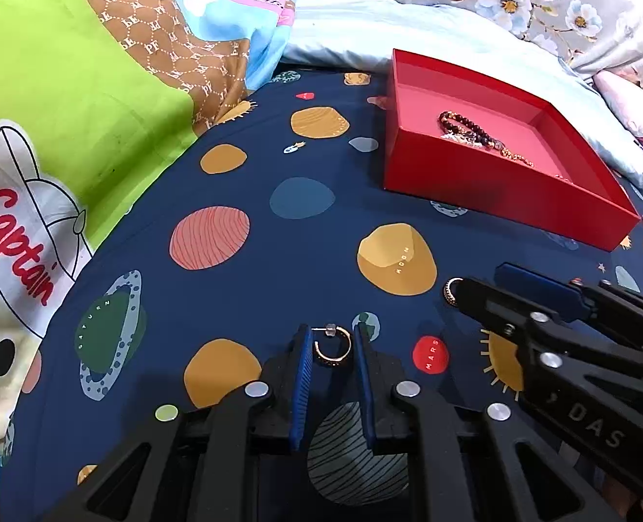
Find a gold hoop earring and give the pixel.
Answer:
[332,350]

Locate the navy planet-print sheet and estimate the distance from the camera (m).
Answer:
[253,181], 0.194 m

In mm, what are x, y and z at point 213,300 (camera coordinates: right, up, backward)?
(-53, -19, -139)

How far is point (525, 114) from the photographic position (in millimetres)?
310

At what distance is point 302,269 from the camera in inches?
6.07

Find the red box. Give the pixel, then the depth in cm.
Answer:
[502, 192], 17.2 cm

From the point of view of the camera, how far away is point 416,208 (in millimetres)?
187

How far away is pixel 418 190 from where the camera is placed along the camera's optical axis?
189 mm

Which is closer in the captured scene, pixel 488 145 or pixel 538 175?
pixel 538 175

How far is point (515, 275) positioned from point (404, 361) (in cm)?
7.7

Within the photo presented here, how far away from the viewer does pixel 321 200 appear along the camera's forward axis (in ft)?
0.61

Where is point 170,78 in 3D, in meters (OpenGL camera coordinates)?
(-0.134, 0.158, -0.202)

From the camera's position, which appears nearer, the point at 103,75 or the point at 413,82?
the point at 103,75

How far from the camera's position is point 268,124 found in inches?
9.56

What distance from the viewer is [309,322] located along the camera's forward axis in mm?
137

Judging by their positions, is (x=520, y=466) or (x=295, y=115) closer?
(x=520, y=466)

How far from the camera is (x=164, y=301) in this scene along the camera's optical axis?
13.6 centimetres

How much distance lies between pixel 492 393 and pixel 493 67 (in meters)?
0.54

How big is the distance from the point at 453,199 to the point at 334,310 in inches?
4.58

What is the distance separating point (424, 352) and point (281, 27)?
43.5 centimetres
